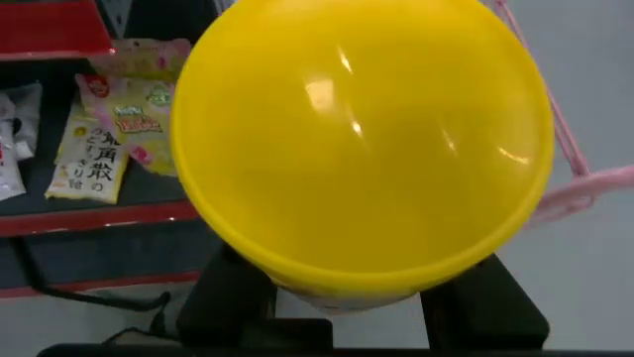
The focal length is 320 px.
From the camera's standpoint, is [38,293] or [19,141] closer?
[19,141]

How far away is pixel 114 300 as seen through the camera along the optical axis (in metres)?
1.021

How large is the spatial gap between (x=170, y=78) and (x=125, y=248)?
664 mm

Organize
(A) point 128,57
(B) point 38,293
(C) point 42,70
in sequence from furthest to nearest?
1. (B) point 38,293
2. (C) point 42,70
3. (A) point 128,57

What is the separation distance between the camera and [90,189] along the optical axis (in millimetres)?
610

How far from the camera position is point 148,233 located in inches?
39.52

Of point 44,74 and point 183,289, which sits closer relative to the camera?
point 44,74

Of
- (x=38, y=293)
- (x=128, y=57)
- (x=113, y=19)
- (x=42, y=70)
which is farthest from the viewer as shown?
(x=38, y=293)

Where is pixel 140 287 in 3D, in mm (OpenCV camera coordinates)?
(-557, 337, 1033)

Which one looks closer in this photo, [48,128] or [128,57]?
[128,57]

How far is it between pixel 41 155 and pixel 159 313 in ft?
1.944

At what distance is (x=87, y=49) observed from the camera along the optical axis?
0.858 ft

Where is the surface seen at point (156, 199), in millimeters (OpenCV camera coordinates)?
(-307, 36, 627)

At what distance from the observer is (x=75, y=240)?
99.1 centimetres

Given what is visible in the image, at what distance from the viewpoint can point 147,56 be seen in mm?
544

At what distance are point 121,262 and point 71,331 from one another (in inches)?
10.53

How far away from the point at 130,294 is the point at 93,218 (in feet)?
1.676

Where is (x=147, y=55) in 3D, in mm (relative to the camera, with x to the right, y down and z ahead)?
(-283, -214, 543)

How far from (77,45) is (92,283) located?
0.946 metres

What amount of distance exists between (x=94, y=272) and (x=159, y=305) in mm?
216

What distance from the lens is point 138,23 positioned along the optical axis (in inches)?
20.19

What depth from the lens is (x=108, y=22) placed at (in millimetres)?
255

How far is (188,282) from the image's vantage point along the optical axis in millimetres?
1043
